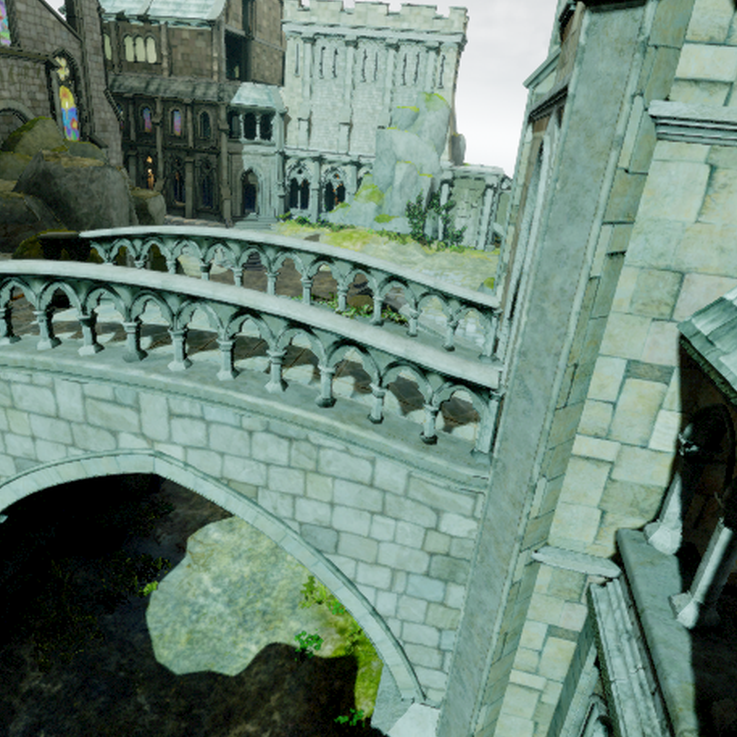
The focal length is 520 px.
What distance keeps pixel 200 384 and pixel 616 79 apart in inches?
213

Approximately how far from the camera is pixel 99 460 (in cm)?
760

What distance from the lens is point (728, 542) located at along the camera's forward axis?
425cm

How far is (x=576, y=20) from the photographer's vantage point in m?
8.03

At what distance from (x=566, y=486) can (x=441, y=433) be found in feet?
5.38

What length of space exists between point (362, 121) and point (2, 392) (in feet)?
127

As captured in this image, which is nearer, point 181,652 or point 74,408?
point 74,408

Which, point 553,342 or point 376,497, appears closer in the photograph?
point 553,342

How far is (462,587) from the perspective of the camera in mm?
7057

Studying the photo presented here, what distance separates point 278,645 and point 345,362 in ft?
21.4

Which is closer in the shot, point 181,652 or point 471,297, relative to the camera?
point 471,297

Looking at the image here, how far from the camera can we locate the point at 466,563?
688 centimetres

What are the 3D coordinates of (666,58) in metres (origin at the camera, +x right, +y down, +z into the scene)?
(2.36, -2.45, 3.88)

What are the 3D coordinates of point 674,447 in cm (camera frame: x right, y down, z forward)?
(316, 80, 532)

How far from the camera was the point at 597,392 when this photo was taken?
17.3 ft

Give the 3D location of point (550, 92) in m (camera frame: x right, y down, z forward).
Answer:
(2.40, -3.64, 6.53)

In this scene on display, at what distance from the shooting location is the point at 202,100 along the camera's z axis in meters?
38.6

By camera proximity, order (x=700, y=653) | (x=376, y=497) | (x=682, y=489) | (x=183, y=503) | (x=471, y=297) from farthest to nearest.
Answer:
(x=183, y=503)
(x=471, y=297)
(x=376, y=497)
(x=682, y=489)
(x=700, y=653)

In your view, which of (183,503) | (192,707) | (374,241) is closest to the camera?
(192,707)

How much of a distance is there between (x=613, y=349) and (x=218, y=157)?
41.3 m

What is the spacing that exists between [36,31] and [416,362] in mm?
35205

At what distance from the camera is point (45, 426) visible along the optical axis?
7595mm

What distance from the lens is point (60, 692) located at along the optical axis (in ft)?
32.0
